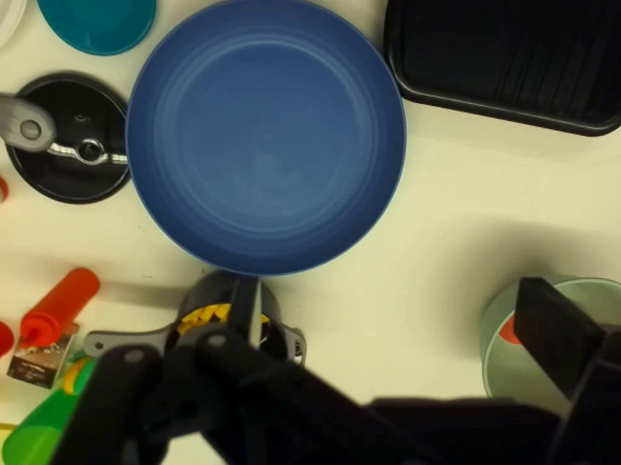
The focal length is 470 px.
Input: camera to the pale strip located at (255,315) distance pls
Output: That's 13.4cm.
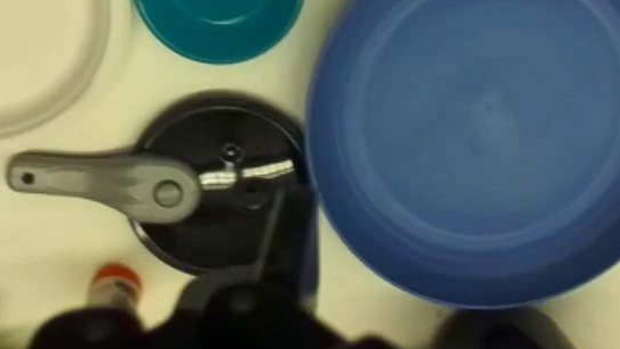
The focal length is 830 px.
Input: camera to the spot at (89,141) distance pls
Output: That's 52.5cm.
